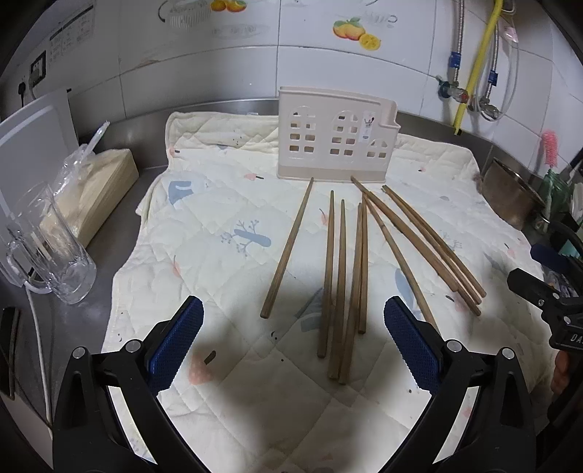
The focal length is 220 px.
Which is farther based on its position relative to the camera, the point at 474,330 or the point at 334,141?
the point at 334,141

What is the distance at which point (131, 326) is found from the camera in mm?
159

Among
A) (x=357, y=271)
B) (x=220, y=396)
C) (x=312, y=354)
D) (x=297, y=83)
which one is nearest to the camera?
(x=220, y=396)

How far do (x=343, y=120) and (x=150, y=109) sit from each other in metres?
0.38

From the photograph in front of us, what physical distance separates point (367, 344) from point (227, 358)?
0.388ft

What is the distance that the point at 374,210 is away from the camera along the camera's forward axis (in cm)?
29.8

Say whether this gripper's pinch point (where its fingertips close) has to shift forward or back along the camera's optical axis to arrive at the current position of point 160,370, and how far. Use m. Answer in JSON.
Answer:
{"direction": "back", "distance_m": 0.072}

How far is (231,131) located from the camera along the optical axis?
1.182ft

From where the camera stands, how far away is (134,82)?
0.28m

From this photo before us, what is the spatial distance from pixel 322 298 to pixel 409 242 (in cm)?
14.3

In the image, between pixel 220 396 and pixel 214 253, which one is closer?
pixel 220 396

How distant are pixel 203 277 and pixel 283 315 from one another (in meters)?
0.09

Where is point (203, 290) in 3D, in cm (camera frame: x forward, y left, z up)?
(19.9, 8.7, -5.3)

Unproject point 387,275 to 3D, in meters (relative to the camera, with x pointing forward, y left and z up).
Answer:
(0.224, -0.100, -0.043)

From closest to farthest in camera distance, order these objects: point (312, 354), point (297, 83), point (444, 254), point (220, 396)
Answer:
point (220, 396) → point (312, 354) → point (444, 254) → point (297, 83)

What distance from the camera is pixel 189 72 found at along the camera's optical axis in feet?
1.00

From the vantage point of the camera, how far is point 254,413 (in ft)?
0.41

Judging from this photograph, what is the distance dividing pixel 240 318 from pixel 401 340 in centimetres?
13.9

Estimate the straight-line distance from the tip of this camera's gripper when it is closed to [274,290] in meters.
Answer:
0.08

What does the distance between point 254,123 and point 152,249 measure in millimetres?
268

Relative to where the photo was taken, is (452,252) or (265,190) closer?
(452,252)

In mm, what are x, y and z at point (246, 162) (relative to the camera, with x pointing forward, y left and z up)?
(375, 83, 128)

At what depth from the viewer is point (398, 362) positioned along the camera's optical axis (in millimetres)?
156

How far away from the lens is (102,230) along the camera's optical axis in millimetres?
259

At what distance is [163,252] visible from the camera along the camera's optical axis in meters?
0.23

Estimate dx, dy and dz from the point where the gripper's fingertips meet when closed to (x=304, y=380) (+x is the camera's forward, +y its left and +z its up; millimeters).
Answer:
(17, -8, -77)

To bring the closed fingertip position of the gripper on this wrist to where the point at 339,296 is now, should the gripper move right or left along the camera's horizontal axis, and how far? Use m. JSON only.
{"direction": "right", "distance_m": 0.044}
